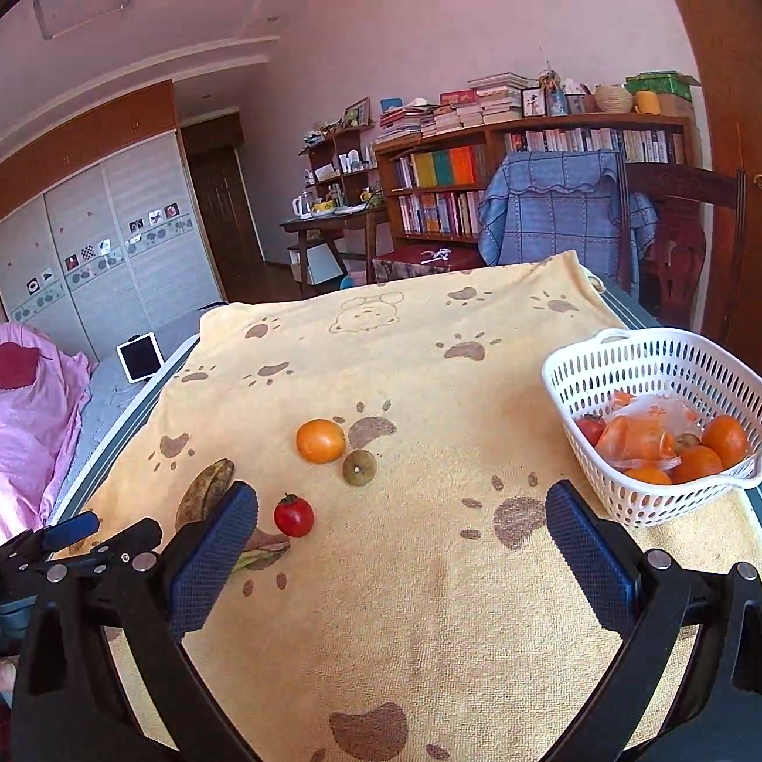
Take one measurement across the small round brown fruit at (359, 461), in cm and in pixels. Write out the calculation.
True span: about 2.8 cm
Endpoints: (359, 449), (359, 485)
Apparent span = 485 - 449 = 36 px
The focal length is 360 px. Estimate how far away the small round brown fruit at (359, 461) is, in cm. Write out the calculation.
Depth = focal length * true span / apparent span = 360 * 2.8 / 36 = 28.0 cm
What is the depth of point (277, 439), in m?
0.34
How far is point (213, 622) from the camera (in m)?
0.19
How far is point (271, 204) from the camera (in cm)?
403.0
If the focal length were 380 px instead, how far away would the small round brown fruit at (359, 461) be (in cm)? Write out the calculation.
Depth = focal length * true span / apparent span = 380 * 2.8 / 36 = 29.6 cm
